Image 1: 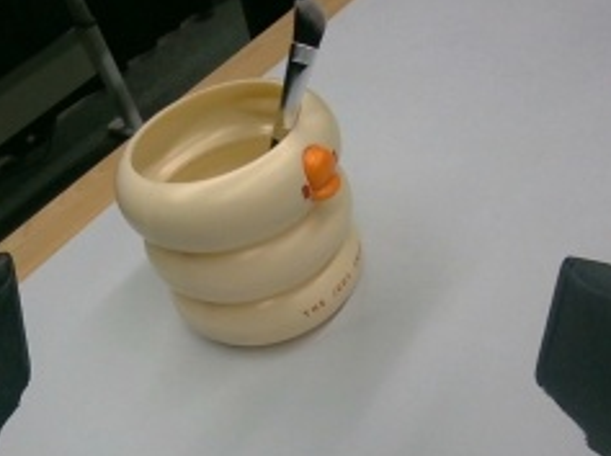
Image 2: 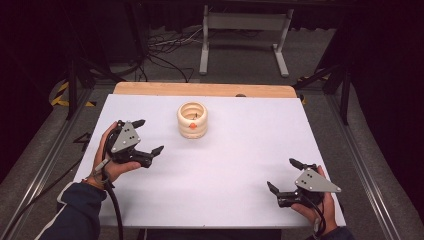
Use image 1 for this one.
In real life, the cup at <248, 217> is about 13.0 centimeters long.
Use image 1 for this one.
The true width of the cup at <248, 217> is 9.1 centimeters.
